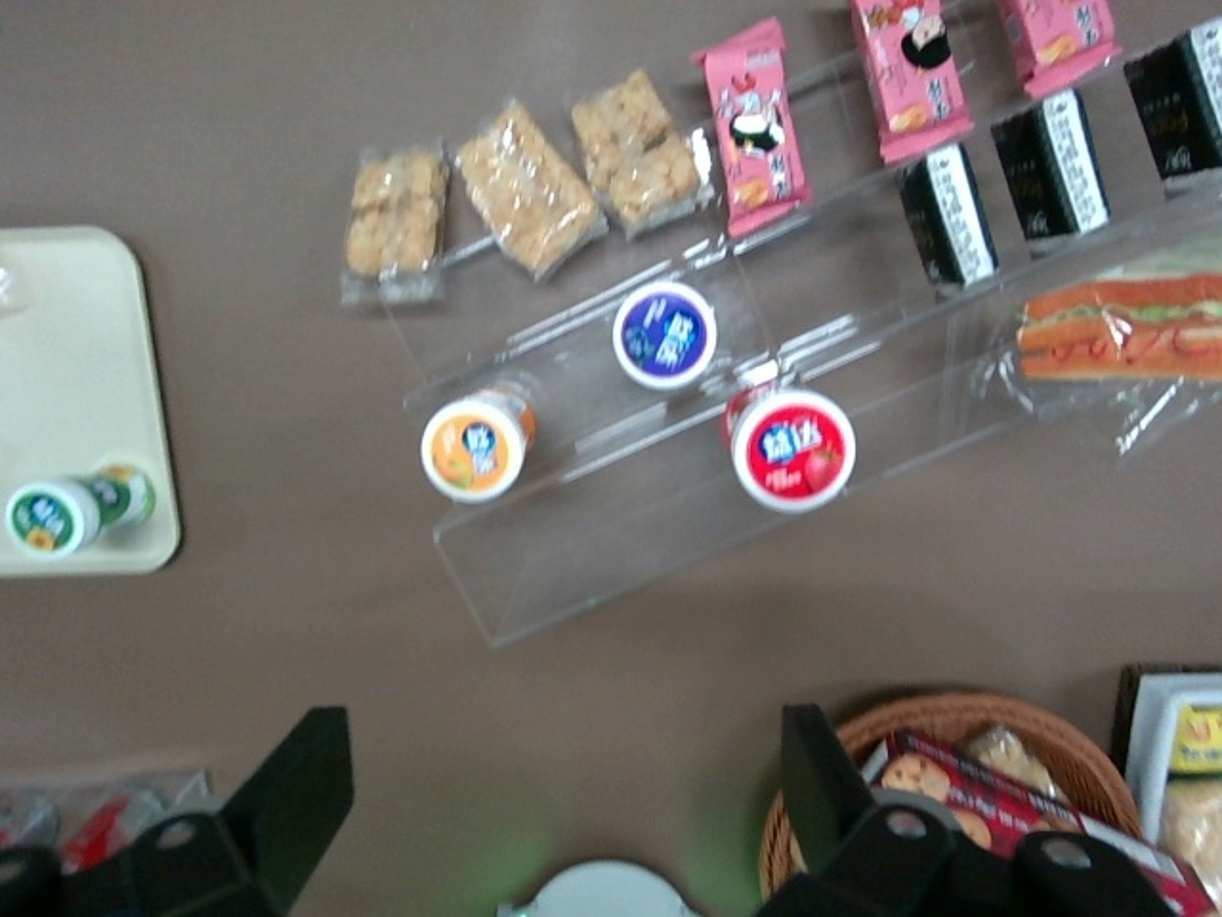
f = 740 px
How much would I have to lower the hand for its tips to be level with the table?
42.0cm.
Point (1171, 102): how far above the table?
12.4cm.
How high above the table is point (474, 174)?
2.4cm.
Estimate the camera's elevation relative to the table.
56.2cm.
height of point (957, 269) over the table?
14.1cm.
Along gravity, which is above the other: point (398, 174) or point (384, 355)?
Point (398, 174).
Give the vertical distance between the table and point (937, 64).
6.8cm.
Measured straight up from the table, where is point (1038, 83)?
5.9cm.
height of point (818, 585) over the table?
0.0cm.
